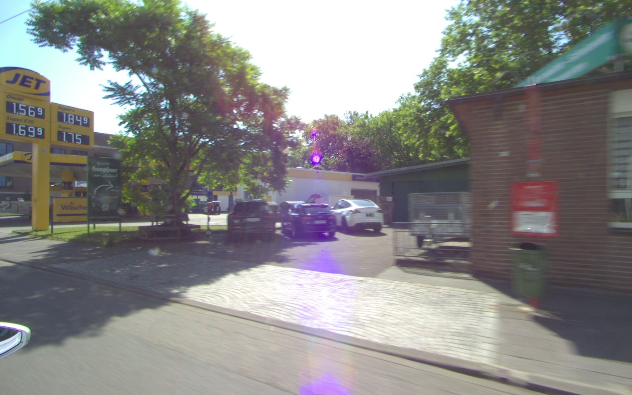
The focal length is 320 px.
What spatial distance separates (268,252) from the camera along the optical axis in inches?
386

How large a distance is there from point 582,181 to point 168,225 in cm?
1248

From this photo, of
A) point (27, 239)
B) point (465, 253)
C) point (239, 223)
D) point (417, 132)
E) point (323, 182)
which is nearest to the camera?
point (465, 253)

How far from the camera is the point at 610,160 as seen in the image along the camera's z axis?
5.33 metres

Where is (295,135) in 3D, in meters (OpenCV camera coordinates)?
(-1.09, -3.37, 16.76)

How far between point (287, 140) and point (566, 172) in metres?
10.4

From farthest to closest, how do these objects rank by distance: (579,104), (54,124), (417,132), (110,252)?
(417,132) → (54,124) → (110,252) → (579,104)

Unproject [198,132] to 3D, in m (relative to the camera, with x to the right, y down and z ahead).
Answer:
(-3.81, -2.20, 10.42)

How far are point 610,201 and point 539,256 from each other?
222 centimetres

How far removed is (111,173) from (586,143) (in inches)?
617

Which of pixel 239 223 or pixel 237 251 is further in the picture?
pixel 239 223

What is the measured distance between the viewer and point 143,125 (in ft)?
51.6

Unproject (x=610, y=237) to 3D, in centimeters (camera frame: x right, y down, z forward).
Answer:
(486, 54, 533)

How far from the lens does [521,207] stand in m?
4.72

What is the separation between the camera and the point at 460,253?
8.37 metres

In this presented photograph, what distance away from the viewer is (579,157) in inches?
218

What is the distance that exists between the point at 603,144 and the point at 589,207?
1025 mm

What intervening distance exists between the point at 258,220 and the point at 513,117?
8748 mm

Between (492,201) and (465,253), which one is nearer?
(492,201)

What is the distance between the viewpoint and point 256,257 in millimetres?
9043

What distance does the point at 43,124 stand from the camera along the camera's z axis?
16.9 meters

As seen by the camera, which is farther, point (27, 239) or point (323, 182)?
point (323, 182)

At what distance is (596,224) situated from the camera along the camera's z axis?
5412mm
